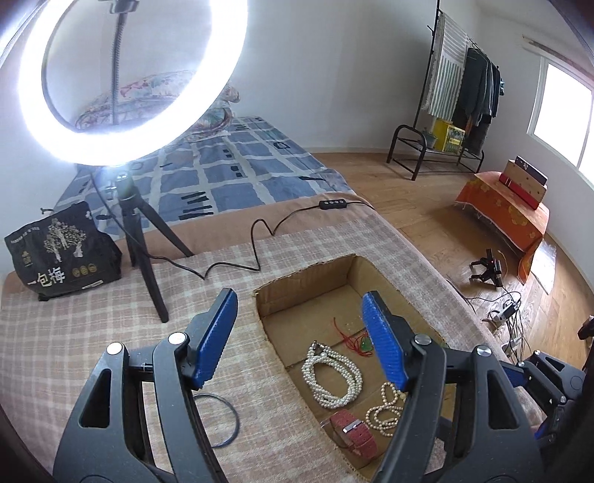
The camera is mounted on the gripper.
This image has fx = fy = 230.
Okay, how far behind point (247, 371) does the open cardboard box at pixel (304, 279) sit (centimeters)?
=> Roughly 6.2 cm.
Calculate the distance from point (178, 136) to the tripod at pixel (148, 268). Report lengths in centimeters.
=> Roughly 17.1 cm.
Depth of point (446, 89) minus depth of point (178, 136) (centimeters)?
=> Roughly 108.1 cm.
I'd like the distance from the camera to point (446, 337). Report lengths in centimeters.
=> Roughly 28.0 cm.
